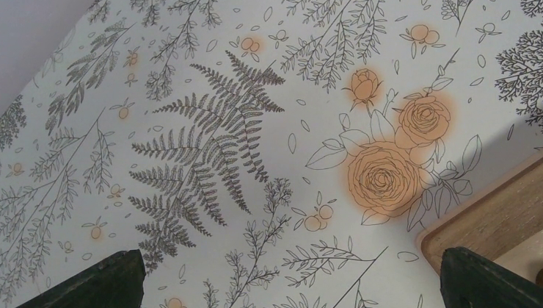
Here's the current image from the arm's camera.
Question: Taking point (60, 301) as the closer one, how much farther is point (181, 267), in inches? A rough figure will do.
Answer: 6

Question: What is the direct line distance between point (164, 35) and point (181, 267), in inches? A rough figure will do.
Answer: 6

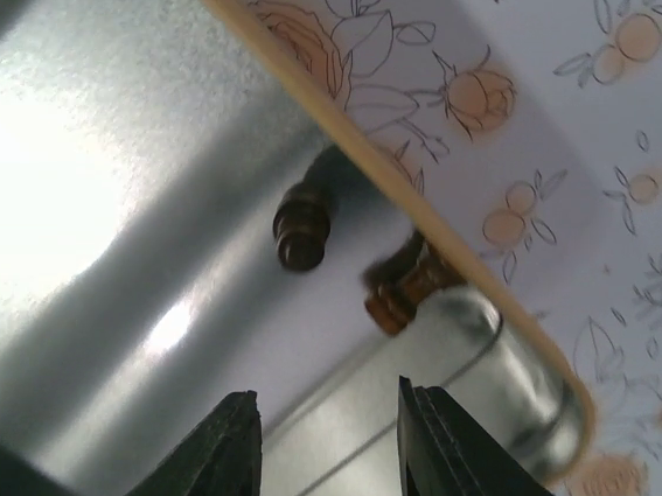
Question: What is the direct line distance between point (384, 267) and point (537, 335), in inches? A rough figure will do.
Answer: 2

